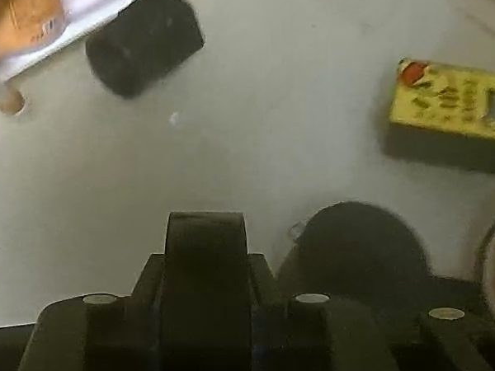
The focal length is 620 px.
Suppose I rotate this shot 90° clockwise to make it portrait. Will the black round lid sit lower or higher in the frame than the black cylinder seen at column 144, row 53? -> lower
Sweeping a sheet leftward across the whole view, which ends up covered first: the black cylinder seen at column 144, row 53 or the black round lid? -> the black round lid
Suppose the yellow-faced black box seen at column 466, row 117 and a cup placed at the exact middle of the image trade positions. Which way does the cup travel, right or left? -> right
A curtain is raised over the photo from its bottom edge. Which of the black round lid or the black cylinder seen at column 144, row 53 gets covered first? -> the black round lid
